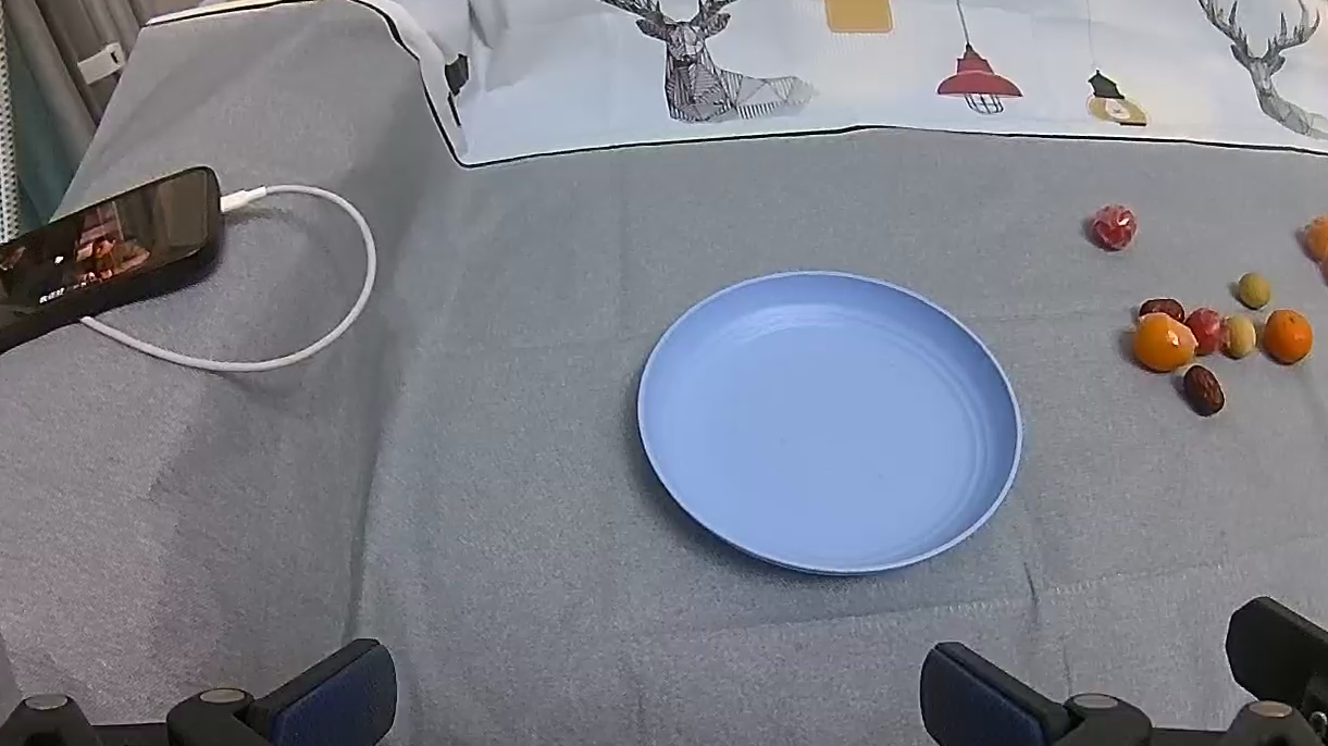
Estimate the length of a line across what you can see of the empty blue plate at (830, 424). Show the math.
Actual size ≈ 20.2 cm
Edge pixels: (645, 362), (1012, 484)
Size in the image = √((1012 − 645)² + (484 − 362)²) = 387 px
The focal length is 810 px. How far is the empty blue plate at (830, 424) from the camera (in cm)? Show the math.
Depth = focal length × actual size ÷ size in the image = 810 × 20.2 ÷ 387 = 42.3 cm
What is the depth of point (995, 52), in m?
0.626
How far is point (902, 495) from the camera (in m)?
0.394
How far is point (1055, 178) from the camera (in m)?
0.557
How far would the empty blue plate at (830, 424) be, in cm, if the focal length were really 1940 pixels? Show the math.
Depth = focal length × actual size ÷ size in the image = 1940 × 20.2 ÷ 387 = 101.3 cm
